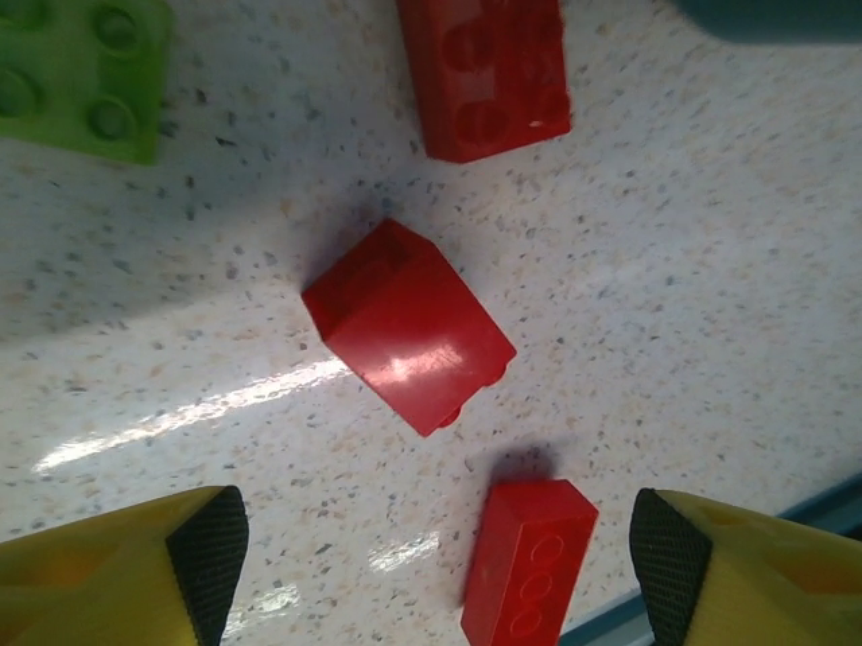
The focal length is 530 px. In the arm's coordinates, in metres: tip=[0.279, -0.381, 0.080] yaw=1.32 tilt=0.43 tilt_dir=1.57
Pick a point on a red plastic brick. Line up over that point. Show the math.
Red plastic brick: pixel (393, 310)
Where the gripper would land: (345, 368)
Error right in the image ≈ 0.004 m
Error up in the image ≈ 0.027 m
Image right, in the arm's axes = (cos(yaw), sin(yaw)) = (cos(1.32), sin(1.32)) = (0.248, 0.969)
Image up, in the arm's axes = (-sin(yaw), cos(yaw)) = (-0.969, 0.248)
Move = error right × image right + error up × image up = 0.004 × (0.248, 0.969) + 0.027 × (-0.969, 0.248) = (-0.025, 0.011) m
Target = tip + move = (0.279, -0.381) + (-0.025, 0.011) = (0.254, -0.370) m
Distance to move = √((-0.025)² + 0.011²) = 0.027 m
Already lined up (within 0.02 m)? 0.027 ≥ 0.02, so no
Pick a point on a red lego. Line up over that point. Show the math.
Red lego: pixel (486, 57)
Where the gripper would land: (345, 368)
Error right in the image ≈ 0.031 m
Error up in the image ≈ 0.078 m
Image right, in the arm's axes = (cos(yaw), sin(yaw)) = (cos(1.32), sin(1.32)) = (0.248, 0.969)
Image up, in the arm's axes = (-sin(yaw), cos(yaw)) = (-0.969, 0.248)
Move = error right × image right + error up × image up = 0.031 × (0.248, 0.969) + 0.078 × (-0.969, 0.248) = (-0.068, 0.049) m
Target = tip + move = (0.279, -0.381) + (-0.068, 0.049) = (0.211, -0.332) m
Distance to move = √((-0.068)² + 0.049²) = 0.084 m
Already lined up (within 0.02 m)? 0.084 ≥ 0.02, so no
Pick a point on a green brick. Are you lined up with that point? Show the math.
Green brick: pixel (82, 61)
Where the gripper would land: (345, 368)
Error right in the image ≈ -0.047 m
Error up in the image ≈ 0.077 m
Image right, in the arm's axes = (cos(yaw), sin(yaw)) = (cos(1.32), sin(1.32)) = (0.248, 0.969)
Image up, in the arm's axes = (-sin(yaw), cos(yaw)) = (-0.969, 0.248)
Move = error right × image right + error up × image up = -0.047 × (0.248, 0.969) + 0.077 × (-0.969, 0.248) = (-0.086, -0.026) m
Target = tip + move = (0.279, -0.381) + (-0.086, -0.026) = (0.193, -0.407) m
Distance to move = √((-0.086)² + (-0.026)²) = 0.090 m
Lined up (within 0.02 m)? 0.090 ≥ 0.02, so no
